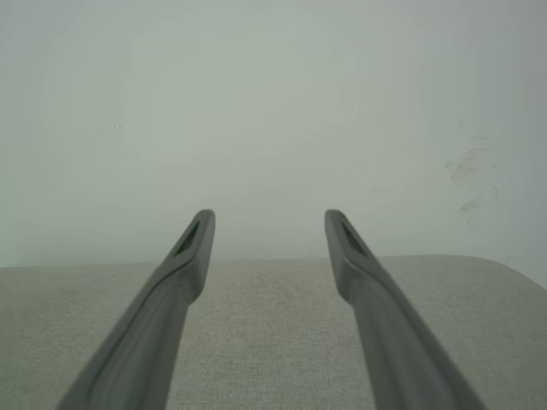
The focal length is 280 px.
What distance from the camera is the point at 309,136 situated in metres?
0.581

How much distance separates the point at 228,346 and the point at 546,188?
735 millimetres

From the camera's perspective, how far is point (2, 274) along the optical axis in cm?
50.5

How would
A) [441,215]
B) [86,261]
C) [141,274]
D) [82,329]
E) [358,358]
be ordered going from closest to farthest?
[358,358] < [82,329] < [141,274] < [441,215] < [86,261]

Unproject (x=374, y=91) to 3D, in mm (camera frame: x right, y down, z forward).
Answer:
(199, -224, 551)

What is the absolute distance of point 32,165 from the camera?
0.627 meters

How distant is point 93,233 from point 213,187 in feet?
1.102

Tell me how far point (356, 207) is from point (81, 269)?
574 millimetres

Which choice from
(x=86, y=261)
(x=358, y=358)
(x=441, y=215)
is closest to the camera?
(x=358, y=358)

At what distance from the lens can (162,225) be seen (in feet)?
2.161

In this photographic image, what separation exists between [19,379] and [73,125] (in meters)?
0.516

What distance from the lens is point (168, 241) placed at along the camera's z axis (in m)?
0.669

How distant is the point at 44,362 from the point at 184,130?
17.80 inches

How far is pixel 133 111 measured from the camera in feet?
1.897

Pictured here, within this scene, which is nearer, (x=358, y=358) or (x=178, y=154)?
(x=358, y=358)

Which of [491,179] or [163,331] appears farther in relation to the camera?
[491,179]

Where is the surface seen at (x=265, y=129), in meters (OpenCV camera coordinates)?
(-0.018, -0.158, 0.581)

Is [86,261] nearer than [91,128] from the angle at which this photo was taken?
No

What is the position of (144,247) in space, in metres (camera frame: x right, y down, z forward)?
(-0.321, 0.105, 0.680)

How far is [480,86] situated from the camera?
540 mm

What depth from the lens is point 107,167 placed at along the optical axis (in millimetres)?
620

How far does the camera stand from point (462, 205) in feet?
2.020

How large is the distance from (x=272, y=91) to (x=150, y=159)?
1.004ft
